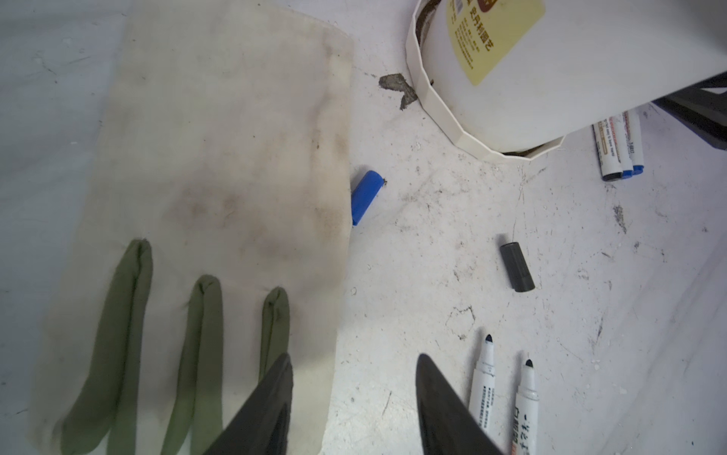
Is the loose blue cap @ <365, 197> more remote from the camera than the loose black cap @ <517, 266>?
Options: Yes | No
No
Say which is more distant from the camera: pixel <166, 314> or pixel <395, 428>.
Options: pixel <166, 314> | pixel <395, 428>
pixel <395, 428>
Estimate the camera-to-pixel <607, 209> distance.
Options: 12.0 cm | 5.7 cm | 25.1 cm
25.1 cm
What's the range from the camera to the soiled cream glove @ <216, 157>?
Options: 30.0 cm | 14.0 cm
14.0 cm
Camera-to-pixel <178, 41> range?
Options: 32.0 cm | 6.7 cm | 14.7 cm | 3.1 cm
14.7 cm
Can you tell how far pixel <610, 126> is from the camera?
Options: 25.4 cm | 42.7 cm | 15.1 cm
25.4 cm
